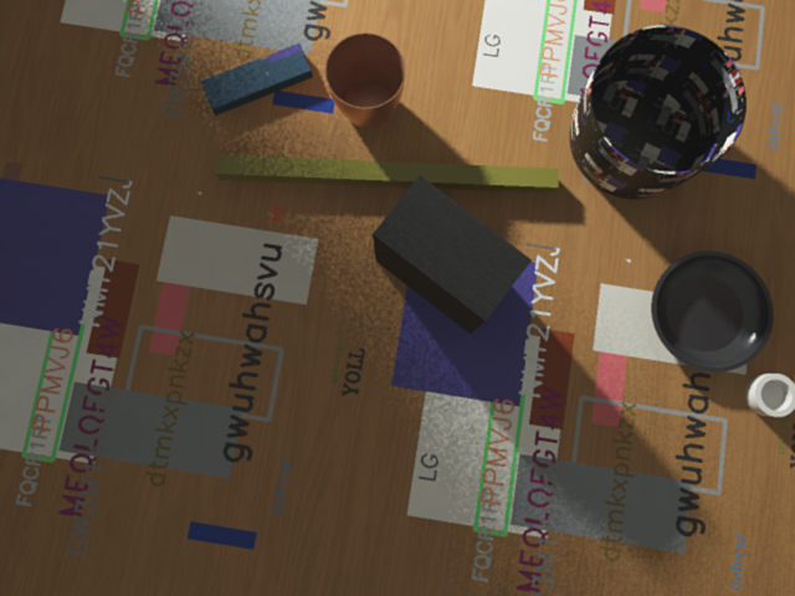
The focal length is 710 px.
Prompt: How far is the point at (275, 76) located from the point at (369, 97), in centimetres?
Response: 8.6

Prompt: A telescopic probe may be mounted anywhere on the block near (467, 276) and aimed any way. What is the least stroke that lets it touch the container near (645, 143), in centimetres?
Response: 11.2

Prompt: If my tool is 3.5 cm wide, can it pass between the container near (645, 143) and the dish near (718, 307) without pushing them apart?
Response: Yes.

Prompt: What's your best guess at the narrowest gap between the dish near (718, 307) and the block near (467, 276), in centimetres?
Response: 11.9

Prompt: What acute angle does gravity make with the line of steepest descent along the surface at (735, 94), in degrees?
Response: 0

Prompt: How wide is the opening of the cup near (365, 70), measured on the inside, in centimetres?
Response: 6.4

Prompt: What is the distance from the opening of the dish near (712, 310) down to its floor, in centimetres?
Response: 1.5

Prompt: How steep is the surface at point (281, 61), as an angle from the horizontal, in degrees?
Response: 0

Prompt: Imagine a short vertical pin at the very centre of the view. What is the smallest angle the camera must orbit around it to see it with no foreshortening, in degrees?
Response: 82

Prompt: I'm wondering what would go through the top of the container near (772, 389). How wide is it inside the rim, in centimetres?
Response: 2.6

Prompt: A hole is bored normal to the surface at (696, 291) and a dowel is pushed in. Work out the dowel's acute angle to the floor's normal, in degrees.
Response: 0

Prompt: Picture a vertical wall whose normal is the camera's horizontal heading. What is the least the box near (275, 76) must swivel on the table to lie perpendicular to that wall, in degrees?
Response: 64

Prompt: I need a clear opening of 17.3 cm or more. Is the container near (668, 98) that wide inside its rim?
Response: No.

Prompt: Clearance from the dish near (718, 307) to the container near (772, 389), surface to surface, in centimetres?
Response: 1.7

